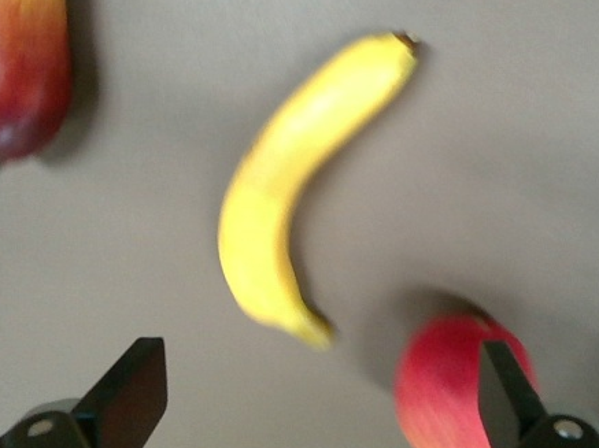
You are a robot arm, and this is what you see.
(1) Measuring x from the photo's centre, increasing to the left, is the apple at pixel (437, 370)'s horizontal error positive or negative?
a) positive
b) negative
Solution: b
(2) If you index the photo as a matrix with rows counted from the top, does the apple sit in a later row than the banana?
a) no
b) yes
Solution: b
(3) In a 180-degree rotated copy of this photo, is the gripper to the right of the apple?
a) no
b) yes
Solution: b
